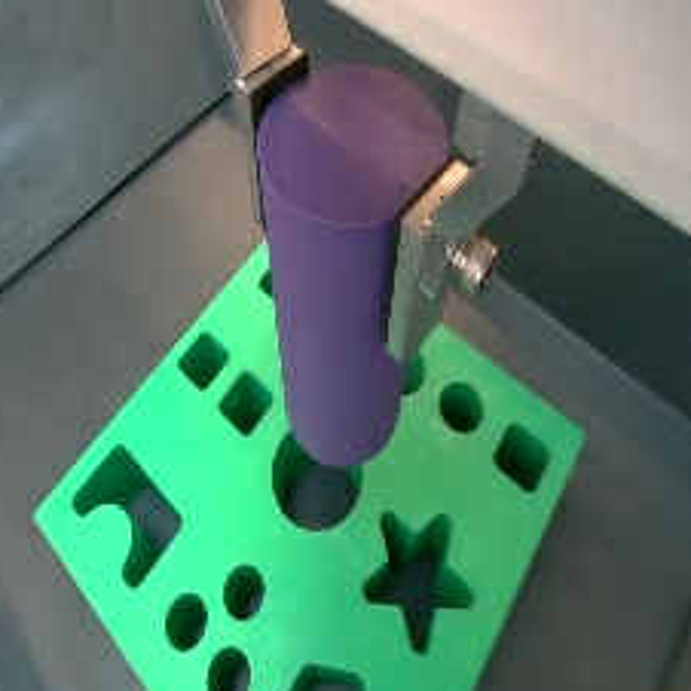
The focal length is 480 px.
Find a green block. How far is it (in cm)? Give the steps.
Pixel: (221, 542)
Edges: (132, 400), (484, 664)
Size in the image = sqrt((484 - 132)^2 + (664 - 400)^2) = 440 px
Actual size ≈ 23.0 cm
Distance = focal length * actual size / size in the image = 480 * 23.0 / 440 = 25.1 cm
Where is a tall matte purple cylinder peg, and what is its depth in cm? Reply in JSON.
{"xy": [343, 151], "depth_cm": 12.0}
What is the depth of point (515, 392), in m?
0.29
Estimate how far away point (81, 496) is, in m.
0.28
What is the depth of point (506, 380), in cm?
29.3
